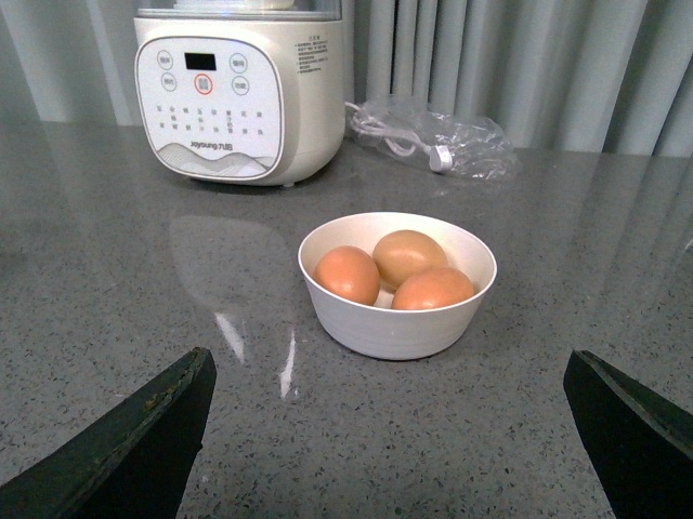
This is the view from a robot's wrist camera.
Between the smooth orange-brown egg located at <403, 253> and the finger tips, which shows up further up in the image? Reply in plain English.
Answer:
The smooth orange-brown egg located at <403, 253> is further up in the image.
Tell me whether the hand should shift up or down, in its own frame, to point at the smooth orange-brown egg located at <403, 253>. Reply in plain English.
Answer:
You'd move down.
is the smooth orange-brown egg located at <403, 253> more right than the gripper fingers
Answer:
Yes.
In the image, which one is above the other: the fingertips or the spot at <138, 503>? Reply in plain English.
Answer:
The fingertips appear above the spot at <138, 503> in the image.
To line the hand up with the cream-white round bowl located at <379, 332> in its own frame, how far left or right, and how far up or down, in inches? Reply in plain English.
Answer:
Shift 0.3 inches right and 3.0 inches down.
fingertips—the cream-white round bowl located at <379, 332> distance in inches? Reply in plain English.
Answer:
About 5.2 inches.
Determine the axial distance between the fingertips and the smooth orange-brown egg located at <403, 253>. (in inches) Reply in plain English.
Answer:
Approx. 6.8 inches.
